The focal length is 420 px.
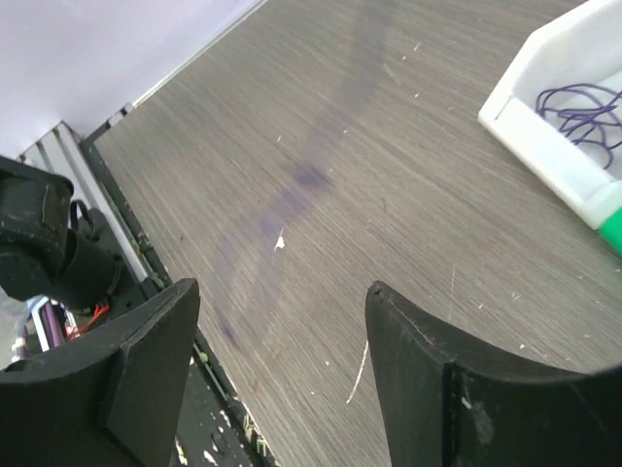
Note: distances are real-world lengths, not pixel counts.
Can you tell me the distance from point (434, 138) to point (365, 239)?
11.0 centimetres

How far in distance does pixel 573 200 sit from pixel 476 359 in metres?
0.24

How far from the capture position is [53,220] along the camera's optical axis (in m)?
0.31

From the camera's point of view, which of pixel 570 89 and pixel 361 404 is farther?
pixel 570 89

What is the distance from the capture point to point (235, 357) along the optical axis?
0.33 metres

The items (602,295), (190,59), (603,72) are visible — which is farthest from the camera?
(190,59)

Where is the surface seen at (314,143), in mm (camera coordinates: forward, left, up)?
(412, -3, 87)

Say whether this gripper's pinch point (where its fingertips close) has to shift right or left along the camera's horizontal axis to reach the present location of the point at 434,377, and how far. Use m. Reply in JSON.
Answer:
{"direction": "right", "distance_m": 0.035}

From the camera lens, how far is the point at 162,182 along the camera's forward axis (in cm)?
45.5

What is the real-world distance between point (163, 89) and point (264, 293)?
1.131 ft

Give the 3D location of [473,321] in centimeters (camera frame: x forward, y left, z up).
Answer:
(28.8, -10.9, -5.9)

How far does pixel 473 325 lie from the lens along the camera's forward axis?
287mm

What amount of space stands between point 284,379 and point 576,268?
21.4cm

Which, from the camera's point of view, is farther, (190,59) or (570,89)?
(190,59)

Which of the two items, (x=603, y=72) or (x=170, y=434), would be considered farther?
(x=603, y=72)

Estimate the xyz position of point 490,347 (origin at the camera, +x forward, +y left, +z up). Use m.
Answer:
(0.089, -0.037, -0.024)

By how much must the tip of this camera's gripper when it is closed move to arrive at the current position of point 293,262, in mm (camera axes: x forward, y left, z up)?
(205, 3, -4)

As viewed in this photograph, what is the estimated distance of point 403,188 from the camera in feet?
1.17

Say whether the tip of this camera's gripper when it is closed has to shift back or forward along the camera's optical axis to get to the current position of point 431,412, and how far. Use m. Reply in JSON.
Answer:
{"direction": "back", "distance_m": 0.065}

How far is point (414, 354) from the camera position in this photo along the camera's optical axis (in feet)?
0.31

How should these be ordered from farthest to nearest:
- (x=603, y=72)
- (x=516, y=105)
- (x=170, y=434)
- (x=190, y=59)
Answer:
(x=190, y=59), (x=603, y=72), (x=516, y=105), (x=170, y=434)

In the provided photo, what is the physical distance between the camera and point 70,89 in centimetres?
56.7

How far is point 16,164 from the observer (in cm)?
29.9

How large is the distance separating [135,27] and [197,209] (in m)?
0.33

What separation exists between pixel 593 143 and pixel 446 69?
14.8cm

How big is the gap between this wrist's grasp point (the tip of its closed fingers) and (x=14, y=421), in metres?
0.10

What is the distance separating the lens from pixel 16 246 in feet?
0.94
